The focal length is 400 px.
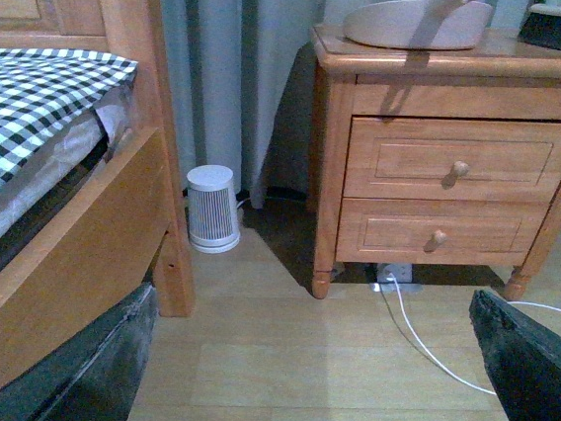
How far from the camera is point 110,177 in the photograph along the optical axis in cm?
42.9

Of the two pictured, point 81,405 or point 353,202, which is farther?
point 353,202

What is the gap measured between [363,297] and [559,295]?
0.422 metres

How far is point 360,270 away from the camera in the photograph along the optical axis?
935 mm

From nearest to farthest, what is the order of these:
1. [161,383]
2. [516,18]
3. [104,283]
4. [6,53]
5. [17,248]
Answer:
[17,248] < [104,283] < [6,53] < [161,383] < [516,18]

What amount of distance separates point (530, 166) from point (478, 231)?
0.489 feet

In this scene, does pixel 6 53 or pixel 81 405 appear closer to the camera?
pixel 81 405

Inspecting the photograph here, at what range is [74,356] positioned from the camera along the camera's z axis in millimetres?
72

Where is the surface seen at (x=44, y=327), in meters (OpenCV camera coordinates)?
(-0.183, 0.091, 0.301)

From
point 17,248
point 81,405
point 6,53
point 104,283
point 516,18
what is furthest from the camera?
point 516,18

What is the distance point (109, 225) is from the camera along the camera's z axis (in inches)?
16.49

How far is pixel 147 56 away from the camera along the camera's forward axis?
0.520m

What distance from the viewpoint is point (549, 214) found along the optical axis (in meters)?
0.729

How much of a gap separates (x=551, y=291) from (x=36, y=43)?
1060 millimetres

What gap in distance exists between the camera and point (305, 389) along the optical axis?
66.9 cm

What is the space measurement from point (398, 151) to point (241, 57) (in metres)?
0.472

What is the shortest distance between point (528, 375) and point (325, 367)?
2.223 ft

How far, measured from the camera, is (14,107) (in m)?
0.339

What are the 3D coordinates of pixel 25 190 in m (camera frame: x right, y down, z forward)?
(-0.222, -0.018, 0.339)

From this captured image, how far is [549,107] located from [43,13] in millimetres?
765

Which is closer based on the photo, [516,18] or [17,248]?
[17,248]

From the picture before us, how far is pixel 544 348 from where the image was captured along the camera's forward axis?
0.078 meters

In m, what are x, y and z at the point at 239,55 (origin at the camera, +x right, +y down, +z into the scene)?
(-0.096, -0.361, 0.926)
